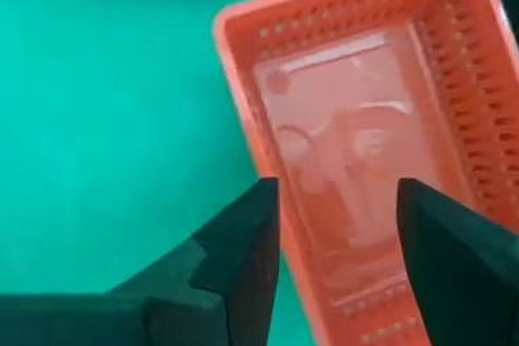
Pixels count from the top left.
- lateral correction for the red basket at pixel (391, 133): 0.038 m right.
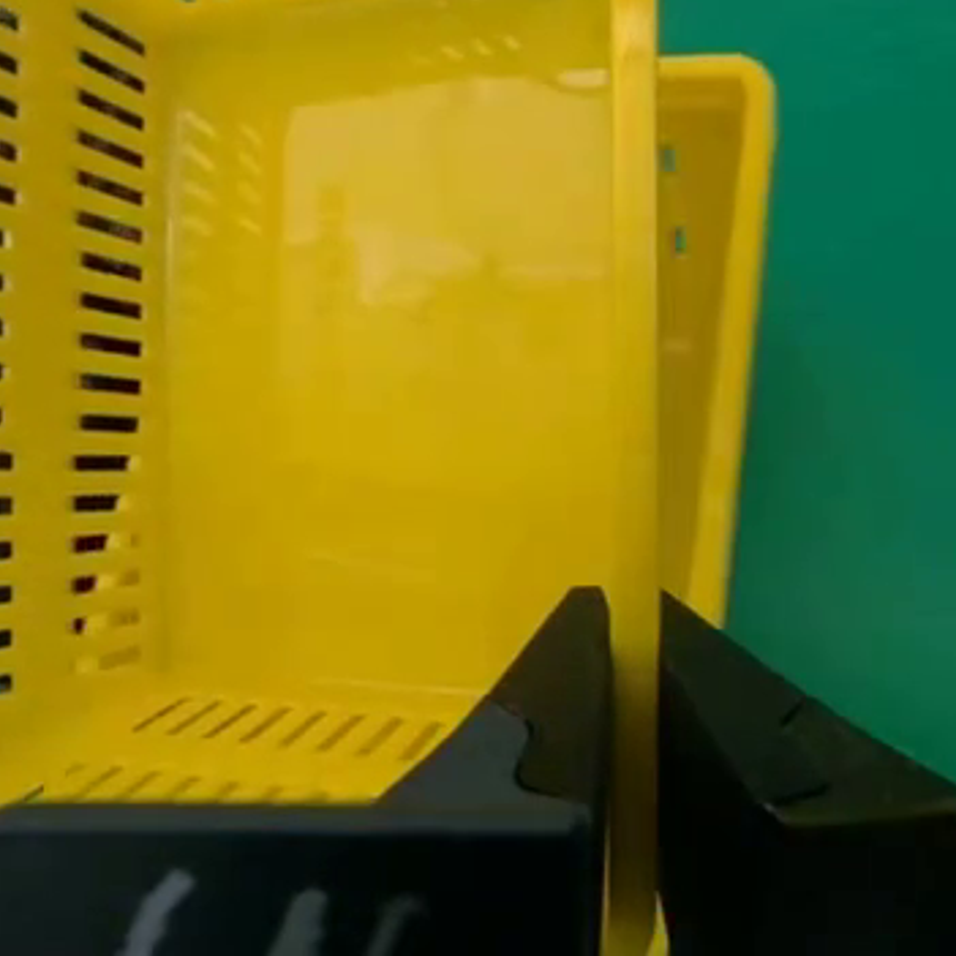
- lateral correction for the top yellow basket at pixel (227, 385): 0.065 m left.
